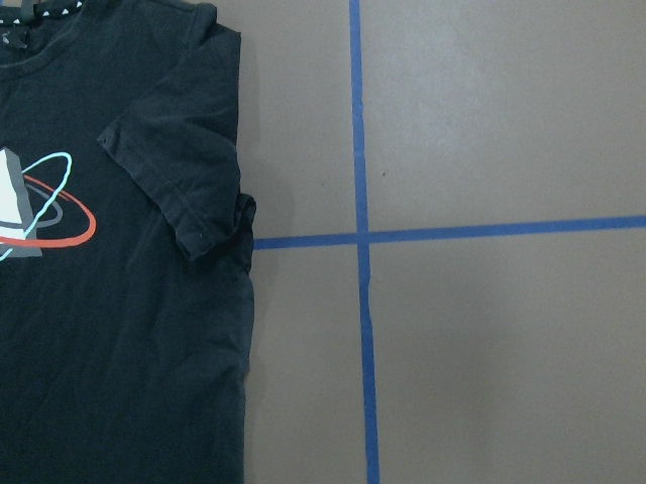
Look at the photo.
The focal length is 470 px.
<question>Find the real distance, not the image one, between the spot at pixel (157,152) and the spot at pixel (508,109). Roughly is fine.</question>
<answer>Around 32 cm, point to point.</answer>
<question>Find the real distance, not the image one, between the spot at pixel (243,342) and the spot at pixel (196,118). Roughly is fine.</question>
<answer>Around 21 cm, point to point.</answer>
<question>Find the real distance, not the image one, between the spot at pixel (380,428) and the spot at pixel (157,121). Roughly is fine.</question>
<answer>Around 34 cm, point to point.</answer>
